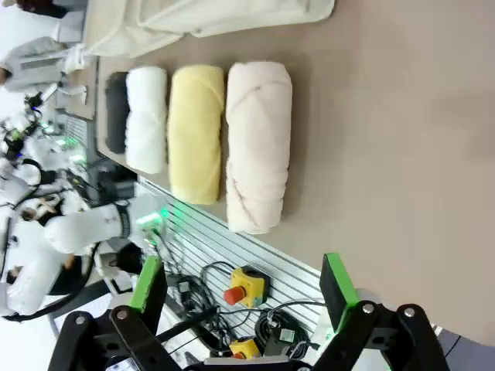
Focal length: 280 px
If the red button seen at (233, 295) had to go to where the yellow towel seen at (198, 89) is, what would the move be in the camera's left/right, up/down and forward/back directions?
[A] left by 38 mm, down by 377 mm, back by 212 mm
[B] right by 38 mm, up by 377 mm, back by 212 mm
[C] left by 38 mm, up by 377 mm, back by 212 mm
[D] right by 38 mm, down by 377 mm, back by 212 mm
[C]
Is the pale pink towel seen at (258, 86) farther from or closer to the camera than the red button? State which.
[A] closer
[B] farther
[A]
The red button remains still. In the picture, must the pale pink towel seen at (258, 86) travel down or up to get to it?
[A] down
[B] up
[A]
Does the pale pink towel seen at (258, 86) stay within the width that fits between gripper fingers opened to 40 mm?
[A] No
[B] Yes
[A]
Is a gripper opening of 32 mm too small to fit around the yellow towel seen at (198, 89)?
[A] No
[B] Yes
[B]
